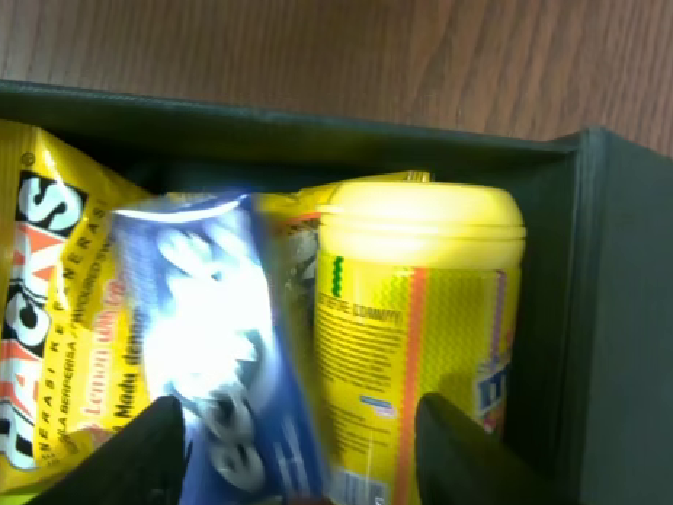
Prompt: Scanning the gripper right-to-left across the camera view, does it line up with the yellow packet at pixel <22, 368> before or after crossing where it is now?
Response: After

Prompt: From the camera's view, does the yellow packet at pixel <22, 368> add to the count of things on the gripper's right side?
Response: No

